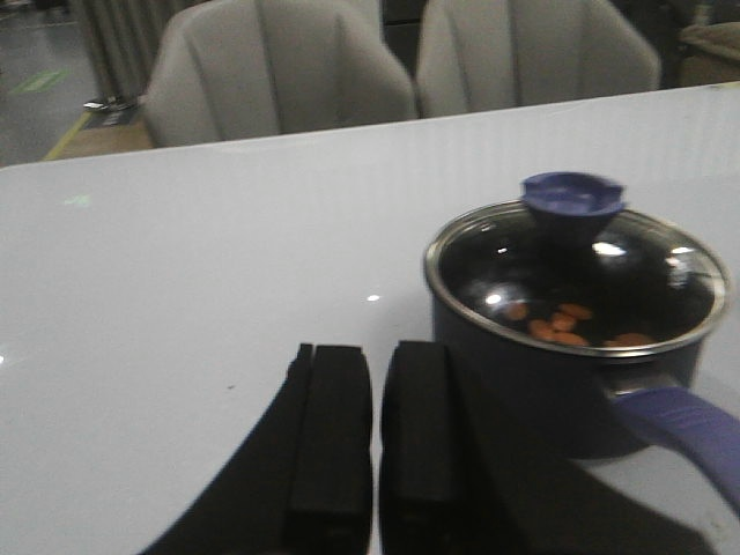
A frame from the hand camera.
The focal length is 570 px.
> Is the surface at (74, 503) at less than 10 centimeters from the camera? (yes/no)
no
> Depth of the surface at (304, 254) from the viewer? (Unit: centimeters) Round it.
The camera is 55 centimeters from the surface at (304, 254).
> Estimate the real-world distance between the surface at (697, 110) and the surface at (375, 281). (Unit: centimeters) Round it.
Approximately 63 centimeters.
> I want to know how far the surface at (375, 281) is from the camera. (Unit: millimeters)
Maybe 505 millimeters.
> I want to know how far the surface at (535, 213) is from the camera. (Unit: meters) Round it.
Maybe 0.32 meters.
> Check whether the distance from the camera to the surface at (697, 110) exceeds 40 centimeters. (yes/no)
yes
